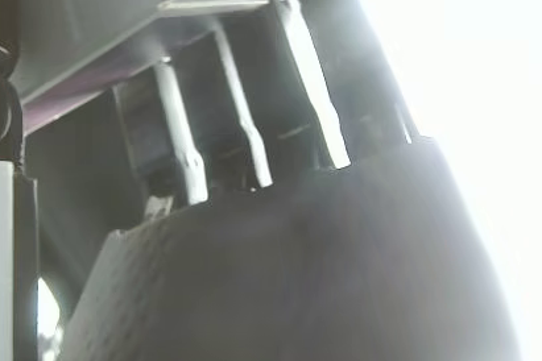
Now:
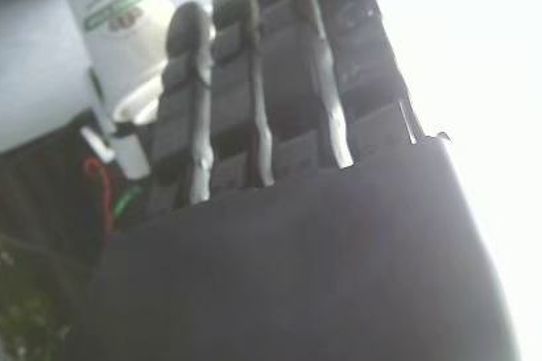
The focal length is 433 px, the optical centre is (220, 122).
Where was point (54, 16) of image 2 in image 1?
out of view
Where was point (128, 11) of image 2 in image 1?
out of view
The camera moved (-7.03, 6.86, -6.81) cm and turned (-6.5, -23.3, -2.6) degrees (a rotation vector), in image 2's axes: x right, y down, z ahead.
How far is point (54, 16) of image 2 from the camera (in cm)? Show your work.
Same point in image 1: out of view, so can't triangulate
Estimated depth ≈ 41.4 cm
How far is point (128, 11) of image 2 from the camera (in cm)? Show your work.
Same point in image 1: out of view, so can't triangulate
Estimated depth ≈ 29.9 cm
